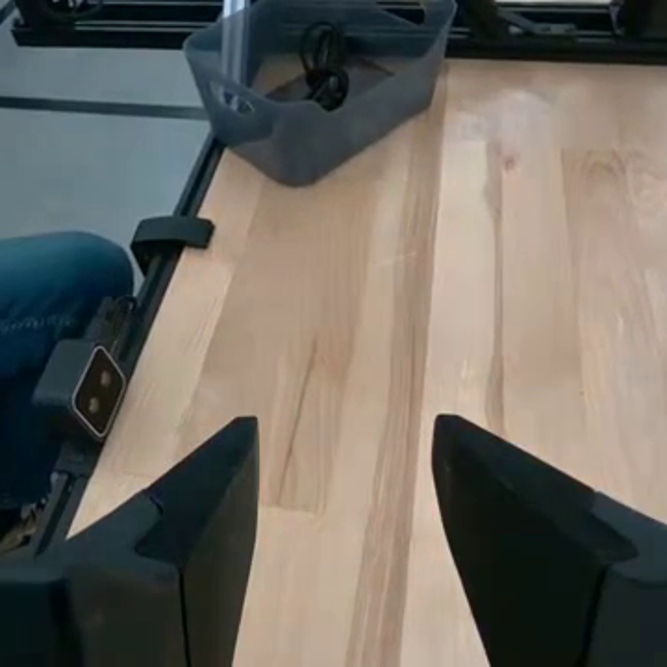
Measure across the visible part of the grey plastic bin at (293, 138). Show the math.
Physical size ≈ 19.4 cm
Edge pixels: (201, 92), (432, 92)
Size in pixels = 432 − 201 = 231 px
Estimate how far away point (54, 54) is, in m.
2.327
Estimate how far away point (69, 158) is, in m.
1.911
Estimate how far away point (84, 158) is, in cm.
190.3
